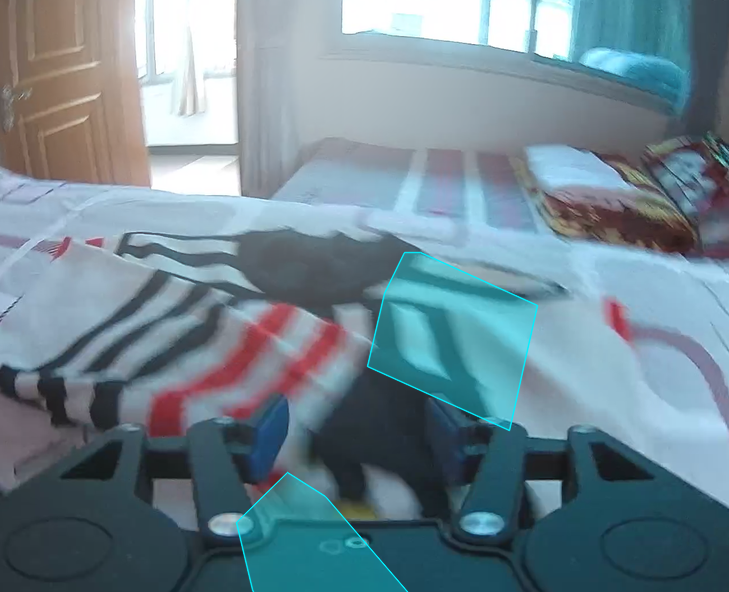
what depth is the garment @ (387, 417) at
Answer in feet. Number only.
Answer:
0.7
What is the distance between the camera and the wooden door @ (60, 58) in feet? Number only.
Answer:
4.5
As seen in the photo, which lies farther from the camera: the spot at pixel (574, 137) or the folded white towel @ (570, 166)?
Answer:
spot at pixel (574, 137)
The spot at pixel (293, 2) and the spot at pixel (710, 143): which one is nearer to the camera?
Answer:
spot at pixel (710, 143)
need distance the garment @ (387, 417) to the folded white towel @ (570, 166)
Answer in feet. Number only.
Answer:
4.3
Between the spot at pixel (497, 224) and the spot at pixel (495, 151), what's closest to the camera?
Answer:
spot at pixel (497, 224)
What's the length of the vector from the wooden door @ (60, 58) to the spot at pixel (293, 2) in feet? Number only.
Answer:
3.6
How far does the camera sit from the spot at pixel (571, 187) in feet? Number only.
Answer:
3.6
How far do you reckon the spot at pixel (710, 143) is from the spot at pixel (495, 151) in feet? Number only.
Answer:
3.1
